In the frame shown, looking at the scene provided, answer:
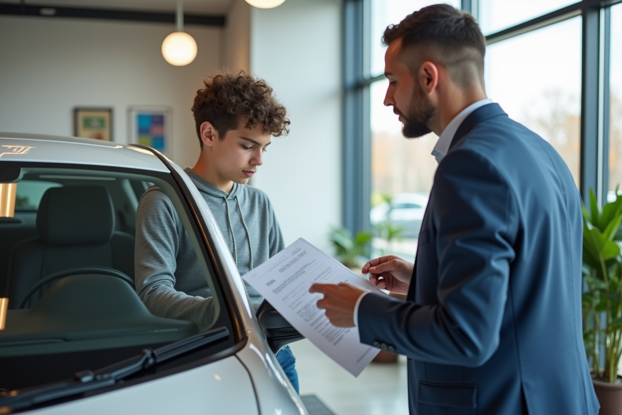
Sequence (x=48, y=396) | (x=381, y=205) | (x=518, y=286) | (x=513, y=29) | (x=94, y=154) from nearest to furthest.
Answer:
(x=48, y=396) → (x=518, y=286) → (x=94, y=154) → (x=513, y=29) → (x=381, y=205)

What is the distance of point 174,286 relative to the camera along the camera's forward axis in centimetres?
146

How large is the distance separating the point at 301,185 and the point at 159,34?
302 centimetres

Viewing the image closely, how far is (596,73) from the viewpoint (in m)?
3.09

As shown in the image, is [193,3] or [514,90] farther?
[193,3]

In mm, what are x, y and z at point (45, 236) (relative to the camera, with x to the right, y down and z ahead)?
(-658, 71, 1479)

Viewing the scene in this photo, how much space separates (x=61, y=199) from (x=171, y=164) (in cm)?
29

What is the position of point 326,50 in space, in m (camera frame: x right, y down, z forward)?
(0.16, -1.62, 6.15)

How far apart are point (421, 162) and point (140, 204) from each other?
3810mm

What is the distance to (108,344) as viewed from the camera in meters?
1.09

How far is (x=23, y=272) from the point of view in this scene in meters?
1.34

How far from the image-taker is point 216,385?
0.98 metres

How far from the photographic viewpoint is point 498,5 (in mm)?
3947

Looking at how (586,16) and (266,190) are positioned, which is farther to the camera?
(266,190)

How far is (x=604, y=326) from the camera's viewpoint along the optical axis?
10.0 feet

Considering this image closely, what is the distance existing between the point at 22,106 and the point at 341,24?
3.95m

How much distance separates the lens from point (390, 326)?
40.4 inches

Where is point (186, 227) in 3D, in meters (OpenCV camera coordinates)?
(-0.29, 0.05, 1.38)

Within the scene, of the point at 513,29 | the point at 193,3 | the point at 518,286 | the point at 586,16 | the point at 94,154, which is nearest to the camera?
the point at 518,286

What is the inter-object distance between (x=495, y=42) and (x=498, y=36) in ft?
0.40

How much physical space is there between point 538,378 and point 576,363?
106 mm

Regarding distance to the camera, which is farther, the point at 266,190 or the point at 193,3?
the point at 193,3

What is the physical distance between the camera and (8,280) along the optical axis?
4.39 ft
